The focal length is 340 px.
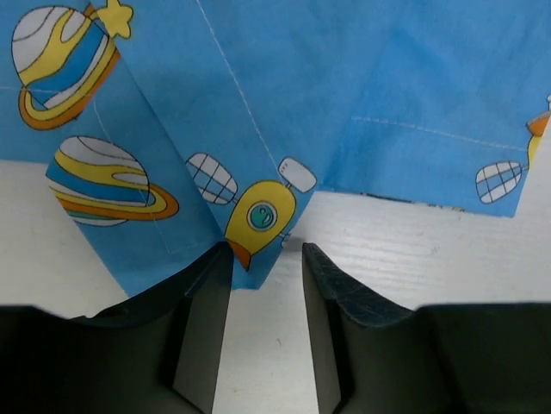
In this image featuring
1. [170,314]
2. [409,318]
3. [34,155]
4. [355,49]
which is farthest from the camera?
[34,155]

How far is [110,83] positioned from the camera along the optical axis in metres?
0.120

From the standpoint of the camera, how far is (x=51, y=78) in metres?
0.121

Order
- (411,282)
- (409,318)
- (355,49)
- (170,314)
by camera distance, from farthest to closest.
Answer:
1. (411,282)
2. (355,49)
3. (170,314)
4. (409,318)

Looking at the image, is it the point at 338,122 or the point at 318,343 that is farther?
the point at 338,122

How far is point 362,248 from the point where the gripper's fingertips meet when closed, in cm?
4.4

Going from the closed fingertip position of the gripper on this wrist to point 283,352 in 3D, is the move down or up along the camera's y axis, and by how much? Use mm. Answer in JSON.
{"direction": "down", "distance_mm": 56}

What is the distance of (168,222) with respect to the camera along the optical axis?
5.51 inches

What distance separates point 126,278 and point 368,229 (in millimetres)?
110

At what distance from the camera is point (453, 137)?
0.430 feet

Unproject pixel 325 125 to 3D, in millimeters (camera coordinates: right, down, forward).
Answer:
(16, -30, 117)

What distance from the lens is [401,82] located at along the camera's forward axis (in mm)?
123

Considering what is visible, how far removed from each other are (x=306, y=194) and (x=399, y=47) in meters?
0.062

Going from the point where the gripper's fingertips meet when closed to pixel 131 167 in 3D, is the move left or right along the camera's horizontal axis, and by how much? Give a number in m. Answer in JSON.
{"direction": "left", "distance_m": 0.050}

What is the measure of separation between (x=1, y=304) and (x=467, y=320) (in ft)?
0.655

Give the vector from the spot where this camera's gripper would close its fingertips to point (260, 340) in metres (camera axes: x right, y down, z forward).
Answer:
(-0.003, 0.048, 0.020)

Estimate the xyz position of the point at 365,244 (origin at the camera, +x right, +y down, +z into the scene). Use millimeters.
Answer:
(39, 15, 152)

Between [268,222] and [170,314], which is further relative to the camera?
[268,222]

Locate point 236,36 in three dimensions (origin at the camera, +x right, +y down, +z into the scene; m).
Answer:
(-0.014, -0.060, 0.115)

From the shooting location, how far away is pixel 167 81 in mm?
121

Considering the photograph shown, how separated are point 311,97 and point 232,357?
5.21 inches

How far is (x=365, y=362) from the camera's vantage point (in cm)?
5.3

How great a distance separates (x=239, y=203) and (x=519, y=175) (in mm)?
118

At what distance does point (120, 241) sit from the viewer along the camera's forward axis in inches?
5.56

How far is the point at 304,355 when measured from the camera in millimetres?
175

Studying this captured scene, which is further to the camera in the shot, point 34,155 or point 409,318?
point 34,155

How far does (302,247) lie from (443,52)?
0.301ft
